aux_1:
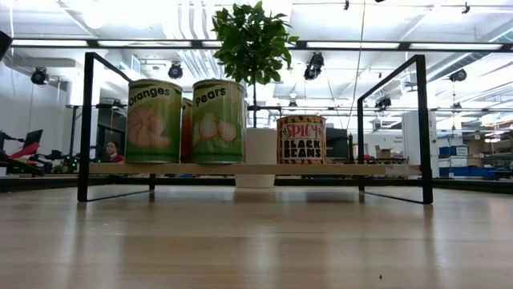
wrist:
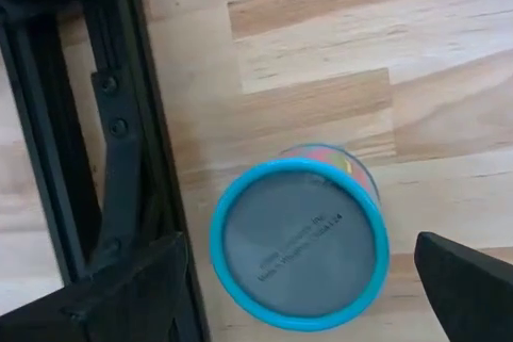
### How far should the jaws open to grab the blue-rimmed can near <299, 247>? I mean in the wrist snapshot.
It's about 6.4 cm across.

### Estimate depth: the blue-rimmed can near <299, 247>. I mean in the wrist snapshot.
It's 12.4 cm away.

